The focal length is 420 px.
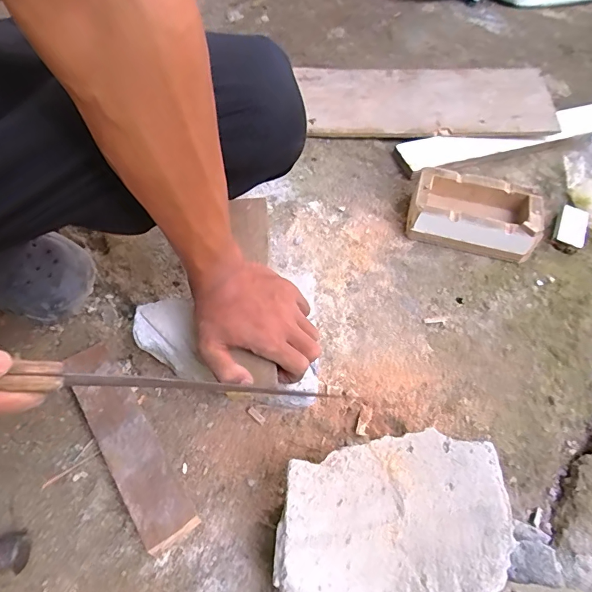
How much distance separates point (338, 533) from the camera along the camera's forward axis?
351 millimetres

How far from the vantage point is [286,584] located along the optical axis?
1.088 feet

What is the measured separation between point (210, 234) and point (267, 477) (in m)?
0.264

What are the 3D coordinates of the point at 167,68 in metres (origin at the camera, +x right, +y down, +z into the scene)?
(-0.063, -0.111, 0.207)

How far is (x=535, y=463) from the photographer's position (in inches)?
18.46

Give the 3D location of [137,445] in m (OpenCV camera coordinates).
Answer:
(-0.159, 0.150, 0.425)

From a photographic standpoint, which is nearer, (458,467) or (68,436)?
(458,467)

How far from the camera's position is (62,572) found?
0.390 meters

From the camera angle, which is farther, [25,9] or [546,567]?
[546,567]

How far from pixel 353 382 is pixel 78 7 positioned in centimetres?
41.9

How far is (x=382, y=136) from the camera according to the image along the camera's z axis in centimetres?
70.9

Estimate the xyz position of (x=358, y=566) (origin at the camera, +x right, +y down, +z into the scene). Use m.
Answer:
(0.050, 0.215, 0.337)

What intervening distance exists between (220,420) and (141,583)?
0.162 metres

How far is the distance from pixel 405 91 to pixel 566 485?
63.5 cm

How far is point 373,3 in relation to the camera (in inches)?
38.62

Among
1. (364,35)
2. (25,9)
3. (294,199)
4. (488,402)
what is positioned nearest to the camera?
(25,9)

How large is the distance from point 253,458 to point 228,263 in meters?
0.217

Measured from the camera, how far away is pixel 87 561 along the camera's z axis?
15.59 inches

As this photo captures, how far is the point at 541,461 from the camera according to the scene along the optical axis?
0.471 m

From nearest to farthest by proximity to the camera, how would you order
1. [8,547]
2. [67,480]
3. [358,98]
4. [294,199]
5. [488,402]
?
1. [8,547]
2. [67,480]
3. [488,402]
4. [294,199]
5. [358,98]

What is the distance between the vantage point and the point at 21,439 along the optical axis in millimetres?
449

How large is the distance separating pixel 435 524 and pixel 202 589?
21.8cm

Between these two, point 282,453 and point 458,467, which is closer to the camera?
point 458,467
